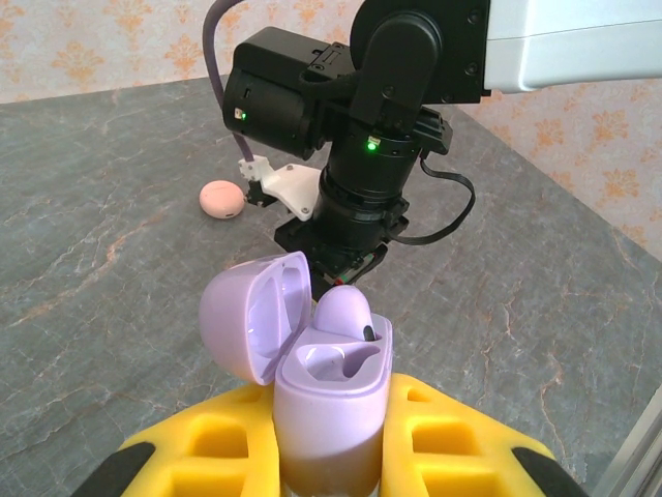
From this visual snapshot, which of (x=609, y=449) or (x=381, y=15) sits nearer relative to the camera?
(x=381, y=15)

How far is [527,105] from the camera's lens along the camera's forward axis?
0.728m

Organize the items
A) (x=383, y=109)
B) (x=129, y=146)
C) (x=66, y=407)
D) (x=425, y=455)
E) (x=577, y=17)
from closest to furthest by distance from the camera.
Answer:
(x=425, y=455) < (x=577, y=17) < (x=383, y=109) < (x=66, y=407) < (x=129, y=146)

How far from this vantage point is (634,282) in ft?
1.817

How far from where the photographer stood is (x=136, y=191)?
17.85 inches

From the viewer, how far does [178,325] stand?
0.363 metres

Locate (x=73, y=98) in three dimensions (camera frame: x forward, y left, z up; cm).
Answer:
(53.0, 33.2, 19.8)

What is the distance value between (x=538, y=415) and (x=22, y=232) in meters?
0.527

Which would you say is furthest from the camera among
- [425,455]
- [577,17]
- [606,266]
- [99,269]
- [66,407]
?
[606,266]

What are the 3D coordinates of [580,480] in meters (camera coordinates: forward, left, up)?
(0.357, -0.226, -0.205)

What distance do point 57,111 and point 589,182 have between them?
81.0 cm

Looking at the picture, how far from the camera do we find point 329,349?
3.19 inches

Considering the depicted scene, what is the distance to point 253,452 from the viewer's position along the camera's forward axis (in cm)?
6.3

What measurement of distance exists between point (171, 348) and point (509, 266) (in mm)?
408

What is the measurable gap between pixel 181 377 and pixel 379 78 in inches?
10.85

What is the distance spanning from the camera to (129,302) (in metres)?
0.367

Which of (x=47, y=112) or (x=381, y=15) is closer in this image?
(x=381, y=15)

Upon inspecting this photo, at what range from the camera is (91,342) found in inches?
13.24

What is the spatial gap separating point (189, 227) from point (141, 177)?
0.094 m

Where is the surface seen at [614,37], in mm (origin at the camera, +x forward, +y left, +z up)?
(173, -124, 90)

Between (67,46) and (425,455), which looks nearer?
(425,455)

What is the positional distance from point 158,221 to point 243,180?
4.64 inches

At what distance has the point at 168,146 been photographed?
51.3 centimetres
